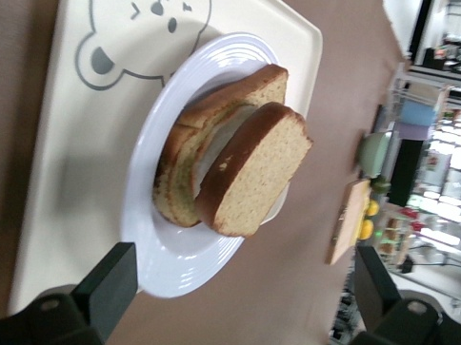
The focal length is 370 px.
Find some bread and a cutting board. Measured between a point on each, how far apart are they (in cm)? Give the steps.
Bread: at (255, 164), depth ≈ 25.7 cm
Cutting board: at (357, 190), depth ≈ 109.2 cm
Gap in the image plane ≈ 31.4 cm
Depth gap = 109.2 − 25.7 = 83.5 cm
Total distance = √(gap in the image plane² + depth gap²) = √(31.4² + 83.5²) = 89.2 cm
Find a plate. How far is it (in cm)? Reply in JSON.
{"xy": [179, 258], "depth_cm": 30.0}
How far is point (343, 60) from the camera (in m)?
0.67
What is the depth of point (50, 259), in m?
0.22
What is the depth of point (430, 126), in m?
1.22
